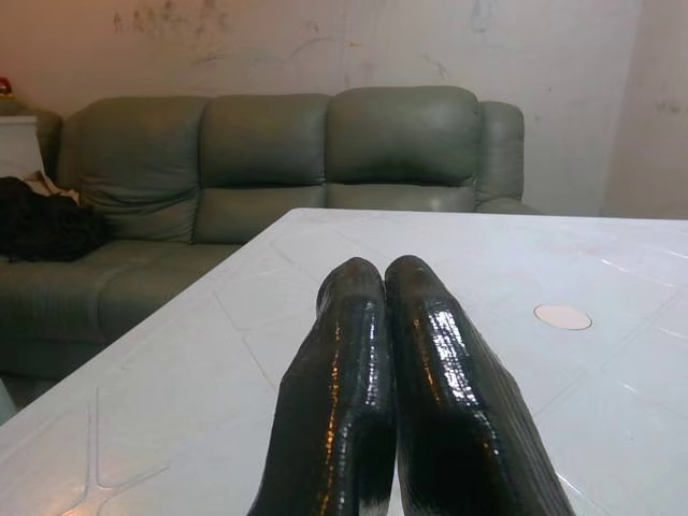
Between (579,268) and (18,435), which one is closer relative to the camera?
(18,435)

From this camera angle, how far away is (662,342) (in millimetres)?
365

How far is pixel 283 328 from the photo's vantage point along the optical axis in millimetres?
392

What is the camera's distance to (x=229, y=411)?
11.26 inches

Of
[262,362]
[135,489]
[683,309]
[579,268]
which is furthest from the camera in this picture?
[579,268]

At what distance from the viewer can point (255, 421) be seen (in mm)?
276

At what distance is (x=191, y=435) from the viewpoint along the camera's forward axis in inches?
10.41

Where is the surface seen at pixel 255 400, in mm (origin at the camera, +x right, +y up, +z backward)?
(-58, -102, -297)

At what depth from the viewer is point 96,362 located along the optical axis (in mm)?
341

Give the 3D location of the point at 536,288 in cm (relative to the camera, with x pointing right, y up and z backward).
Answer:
(21.1, -4.2, -47.2)

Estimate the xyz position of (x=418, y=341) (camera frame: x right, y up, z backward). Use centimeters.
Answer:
(1.2, -1.4, -6.8)

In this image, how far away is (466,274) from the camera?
1.676 feet

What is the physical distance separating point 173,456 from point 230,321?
0.538 ft

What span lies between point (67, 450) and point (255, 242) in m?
0.414

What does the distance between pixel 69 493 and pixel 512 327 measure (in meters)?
0.342

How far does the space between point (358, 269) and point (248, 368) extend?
10.49 inches

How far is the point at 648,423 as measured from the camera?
0.274 m

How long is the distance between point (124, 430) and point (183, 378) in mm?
57

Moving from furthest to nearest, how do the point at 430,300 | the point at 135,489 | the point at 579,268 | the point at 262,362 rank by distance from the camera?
the point at 579,268, the point at 262,362, the point at 135,489, the point at 430,300

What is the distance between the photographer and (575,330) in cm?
38.6

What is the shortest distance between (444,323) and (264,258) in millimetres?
515

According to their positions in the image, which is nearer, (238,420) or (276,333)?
(238,420)

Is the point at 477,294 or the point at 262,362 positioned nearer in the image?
the point at 262,362
